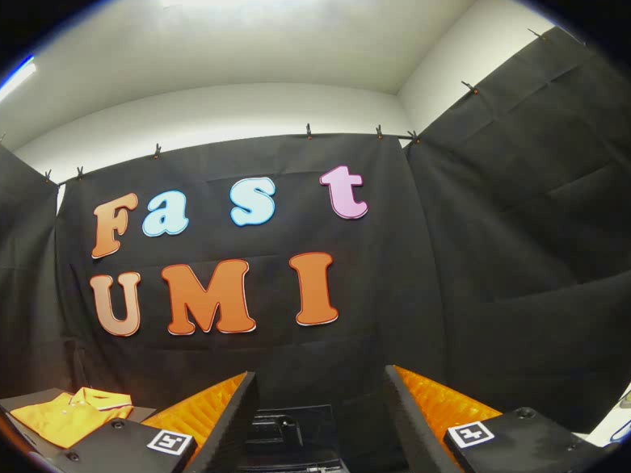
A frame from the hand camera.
I'm trying to figure out if the surface at (x=398, y=177) or the surface at (x=355, y=341) is closer to the camera. Which? The surface at (x=355, y=341)
I'm trying to figure out if the surface at (x=525, y=257) or the surface at (x=453, y=115) is closer to the camera. Which? The surface at (x=525, y=257)
I'm trying to figure out if the surface at (x=311, y=286) or the surface at (x=336, y=106) is closer to the camera. Which? The surface at (x=311, y=286)
How far back from the lens is the surface at (x=254, y=210)? 111.1 cm
